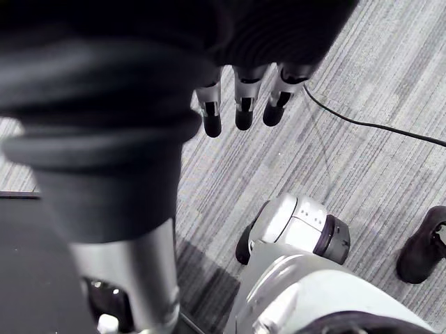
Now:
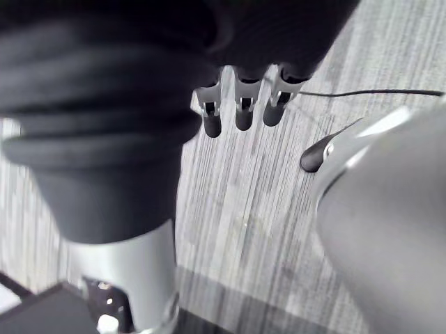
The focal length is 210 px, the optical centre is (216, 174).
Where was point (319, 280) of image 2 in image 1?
hidden
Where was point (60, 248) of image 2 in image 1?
hidden
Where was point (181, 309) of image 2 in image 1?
hidden
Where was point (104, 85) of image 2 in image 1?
on the gripper
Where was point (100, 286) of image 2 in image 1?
on the gripper
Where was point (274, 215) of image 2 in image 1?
hidden
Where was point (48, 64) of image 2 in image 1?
on the gripper
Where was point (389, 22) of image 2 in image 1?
out of view
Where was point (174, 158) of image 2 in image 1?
on the gripper
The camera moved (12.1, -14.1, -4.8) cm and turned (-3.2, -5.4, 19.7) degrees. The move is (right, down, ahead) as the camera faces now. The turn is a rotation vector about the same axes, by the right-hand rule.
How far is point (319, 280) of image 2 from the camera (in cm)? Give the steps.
In image 1: hidden, so can't triangulate
Estimated depth ≈ 54.3 cm
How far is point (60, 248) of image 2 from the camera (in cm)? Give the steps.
In image 1: hidden, so can't triangulate
Estimated depth ≈ 87.3 cm
